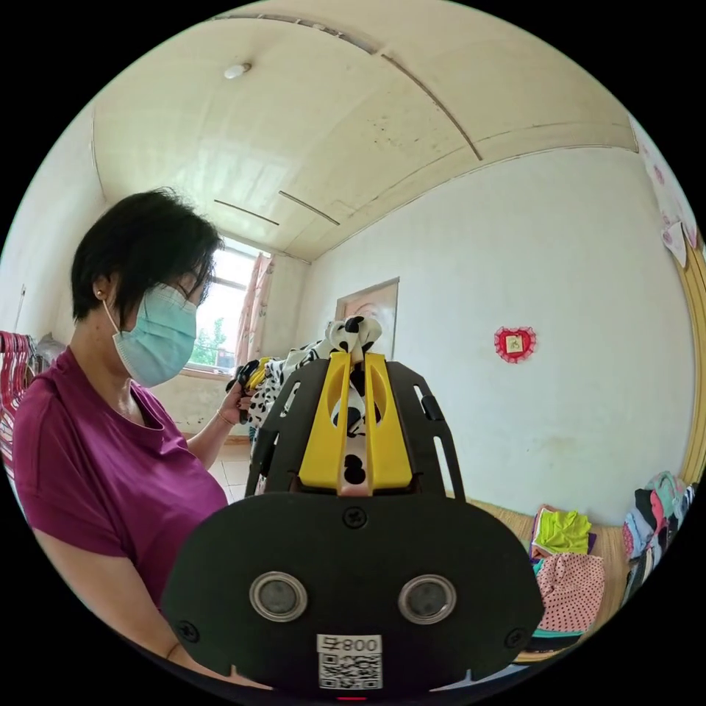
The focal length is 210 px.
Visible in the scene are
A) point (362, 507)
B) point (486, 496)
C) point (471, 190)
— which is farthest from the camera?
point (471, 190)

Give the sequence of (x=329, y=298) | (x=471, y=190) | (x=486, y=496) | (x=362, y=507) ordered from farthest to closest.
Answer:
(x=329, y=298)
(x=471, y=190)
(x=486, y=496)
(x=362, y=507)

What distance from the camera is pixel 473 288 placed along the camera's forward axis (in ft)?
4.185

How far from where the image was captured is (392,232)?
6.445ft

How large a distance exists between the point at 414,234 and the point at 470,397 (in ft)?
5.089

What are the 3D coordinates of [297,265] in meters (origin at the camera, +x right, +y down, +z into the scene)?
(-1.002, -1.601, 3.252)

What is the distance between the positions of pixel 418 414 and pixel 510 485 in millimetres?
1426

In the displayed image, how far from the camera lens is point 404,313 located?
5.718 feet

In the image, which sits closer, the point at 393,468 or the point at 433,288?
the point at 393,468

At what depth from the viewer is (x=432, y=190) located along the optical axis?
1577mm

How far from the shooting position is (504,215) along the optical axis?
1.054 m

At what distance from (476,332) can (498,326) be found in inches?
6.16

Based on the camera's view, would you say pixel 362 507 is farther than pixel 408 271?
No

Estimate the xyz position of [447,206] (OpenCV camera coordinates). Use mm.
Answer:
(824, -1361, 1442)

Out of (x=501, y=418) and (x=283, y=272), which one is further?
(x=283, y=272)

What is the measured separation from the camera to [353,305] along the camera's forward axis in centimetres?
241.6

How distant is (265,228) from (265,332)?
1.552 meters

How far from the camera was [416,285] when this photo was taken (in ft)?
5.465

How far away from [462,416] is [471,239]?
131.2 centimetres

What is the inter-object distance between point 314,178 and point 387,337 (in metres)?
1.797

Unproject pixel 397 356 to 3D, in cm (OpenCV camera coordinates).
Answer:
(36.0, -1.8, 175.0)

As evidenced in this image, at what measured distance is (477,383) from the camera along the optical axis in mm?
1196

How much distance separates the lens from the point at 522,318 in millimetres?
1006
